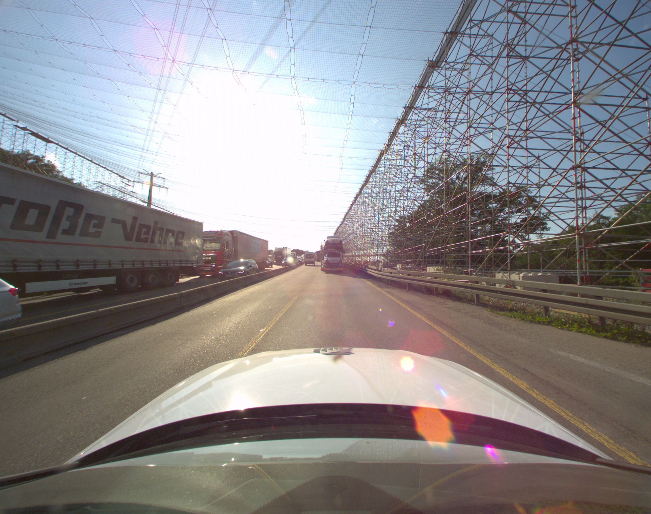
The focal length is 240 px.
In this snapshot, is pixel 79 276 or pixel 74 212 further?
pixel 79 276

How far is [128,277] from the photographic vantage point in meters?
10.6

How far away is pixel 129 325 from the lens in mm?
5475

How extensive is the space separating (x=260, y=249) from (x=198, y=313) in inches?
960

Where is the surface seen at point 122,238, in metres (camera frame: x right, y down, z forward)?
(-8.66, -0.71, 10.17)

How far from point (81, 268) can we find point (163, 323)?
17.8ft

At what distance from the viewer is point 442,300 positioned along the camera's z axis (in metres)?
8.28

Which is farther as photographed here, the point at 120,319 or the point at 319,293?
the point at 319,293

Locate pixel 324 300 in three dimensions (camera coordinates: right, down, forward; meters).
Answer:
(-0.22, 1.59, 8.86)

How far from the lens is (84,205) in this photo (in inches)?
339

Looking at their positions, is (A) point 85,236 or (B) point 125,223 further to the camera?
(B) point 125,223

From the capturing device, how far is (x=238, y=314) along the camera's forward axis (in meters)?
6.61

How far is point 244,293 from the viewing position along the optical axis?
1070cm

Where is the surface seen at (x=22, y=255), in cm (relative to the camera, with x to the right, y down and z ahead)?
(-867, 1, 687)

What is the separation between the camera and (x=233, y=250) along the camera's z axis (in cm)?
2115

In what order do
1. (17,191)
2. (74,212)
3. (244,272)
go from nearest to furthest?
(17,191)
(74,212)
(244,272)

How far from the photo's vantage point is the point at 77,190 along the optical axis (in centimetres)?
836

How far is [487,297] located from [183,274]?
17.1 m

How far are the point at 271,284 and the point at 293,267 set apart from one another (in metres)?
20.7

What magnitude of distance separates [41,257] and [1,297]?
3862 mm

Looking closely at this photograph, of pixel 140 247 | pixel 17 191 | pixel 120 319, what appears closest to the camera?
pixel 120 319

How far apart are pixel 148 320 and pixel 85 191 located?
6.21m

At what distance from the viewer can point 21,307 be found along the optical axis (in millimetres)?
4762
